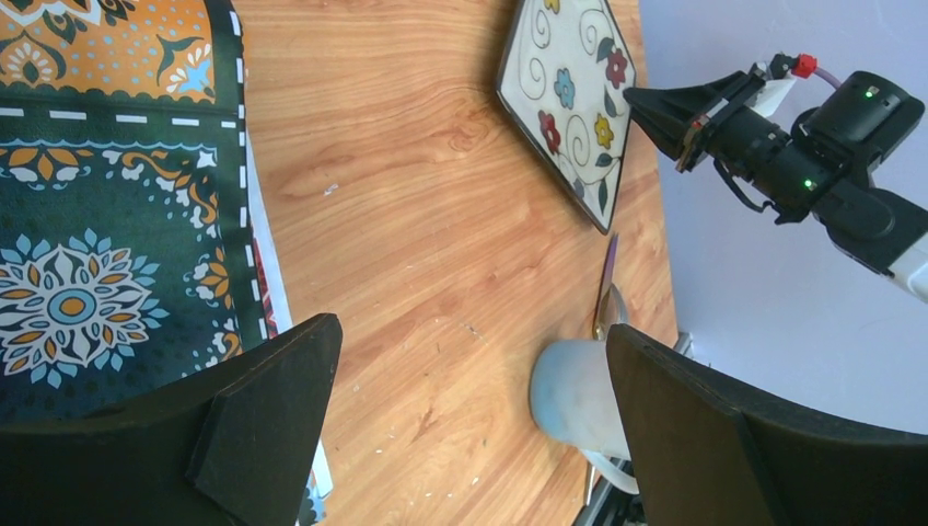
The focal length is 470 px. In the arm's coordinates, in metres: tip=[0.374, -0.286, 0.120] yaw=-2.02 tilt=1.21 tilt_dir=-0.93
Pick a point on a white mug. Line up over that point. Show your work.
White mug: at (571, 395)
Going straight down, the gripper lands at: (290, 320)
Gap right in the image ≈ 0.209 m
Gap up in the image ≈ -0.054 m
Image right, in the arm's axes = (cos(yaw), sin(yaw)) = (cos(-2.02), sin(-2.02)) = (-0.434, -0.901)
Image up, in the arm's axes = (-sin(yaw), cos(yaw)) = (0.901, -0.434)
Move = gap right · image right + gap up · image up = 0.209 · (-0.434, -0.901) + (-0.054) · (0.901, -0.434) = (-0.139, -0.165) m
Target = tip + move = (0.374, -0.286) + (-0.139, -0.165) = (0.235, -0.451) m
Distance to move = √((-0.139)² + (-0.165)²) = 0.216 m
Lined up before moving (within 0.02 m)? 0.216 ≥ 0.02, so no
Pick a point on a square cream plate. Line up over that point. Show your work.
Square cream plate: at (568, 68)
Going straight down, the gripper lands at: (290, 320)
Gap right in the image ≈ 0.242 m
Gap up in the image ≈ 0.222 m
Image right, in the arm's axes = (cos(yaw), sin(yaw)) = (cos(-2.02), sin(-2.02)) = (-0.434, -0.901)
Image up, in the arm's axes = (-sin(yaw), cos(yaw)) = (0.901, -0.434)
Move = gap right · image right + gap up · image up = 0.242 · (-0.434, -0.901) + 0.222 · (0.901, -0.434) = (0.095, -0.314) m
Target = tip + move = (0.374, -0.286) + (0.095, -0.314) = (0.469, -0.600) m
Distance to move = √(0.095² + (-0.314)²) = 0.328 m
Lined up before moving (within 0.02 m)? 0.328 ≥ 0.02, so no
